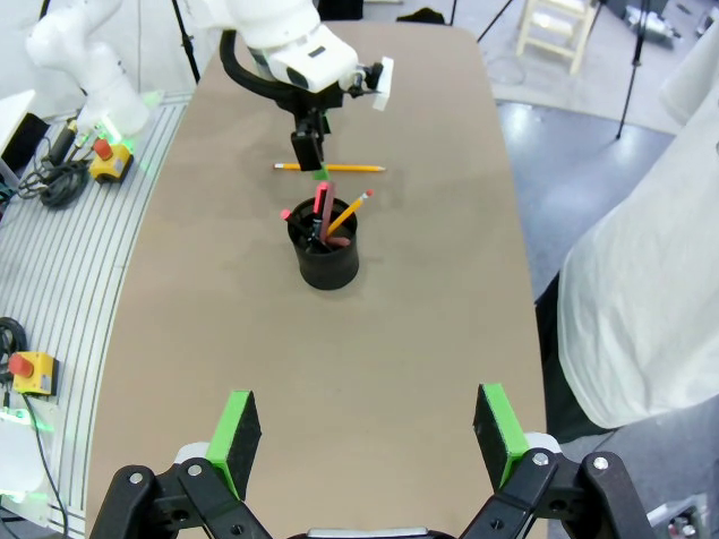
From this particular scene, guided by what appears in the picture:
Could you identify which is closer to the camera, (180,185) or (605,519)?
(605,519)

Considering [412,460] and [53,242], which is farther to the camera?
[53,242]

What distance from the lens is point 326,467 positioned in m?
0.444

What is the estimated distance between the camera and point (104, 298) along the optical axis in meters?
0.691

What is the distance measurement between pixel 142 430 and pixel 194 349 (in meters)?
0.134

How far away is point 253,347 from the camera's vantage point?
514 mm

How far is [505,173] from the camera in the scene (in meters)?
0.640

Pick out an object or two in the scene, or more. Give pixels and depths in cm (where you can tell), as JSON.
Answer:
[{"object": "pen holder", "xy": [327, 257], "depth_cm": 47.7}, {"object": "single pencil", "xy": [328, 168]}]

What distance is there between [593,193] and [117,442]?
6.961 feet

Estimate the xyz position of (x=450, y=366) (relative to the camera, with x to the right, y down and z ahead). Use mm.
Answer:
(114, 121, 497)

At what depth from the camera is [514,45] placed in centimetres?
240.6

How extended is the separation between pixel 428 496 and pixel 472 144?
1.811 feet

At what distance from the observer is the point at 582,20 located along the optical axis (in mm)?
2033

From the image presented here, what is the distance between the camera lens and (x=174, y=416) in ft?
1.544

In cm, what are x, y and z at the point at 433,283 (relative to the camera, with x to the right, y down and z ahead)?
(10.0, 1.9, 55.1)

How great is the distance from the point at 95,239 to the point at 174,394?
1.575ft

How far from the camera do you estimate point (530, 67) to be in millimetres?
2293

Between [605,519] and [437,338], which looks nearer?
[605,519]
